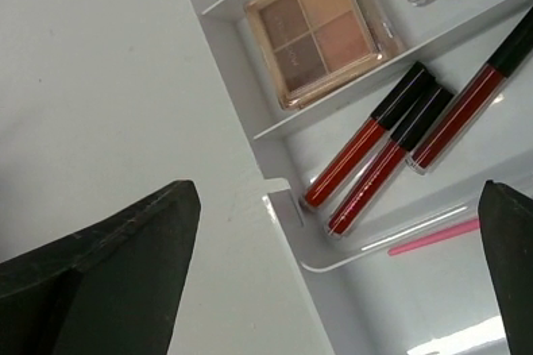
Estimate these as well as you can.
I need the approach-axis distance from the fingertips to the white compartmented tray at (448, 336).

1.5cm

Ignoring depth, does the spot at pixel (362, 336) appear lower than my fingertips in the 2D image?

yes

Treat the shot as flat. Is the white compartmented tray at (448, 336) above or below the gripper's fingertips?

below

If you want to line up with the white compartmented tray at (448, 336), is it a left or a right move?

right

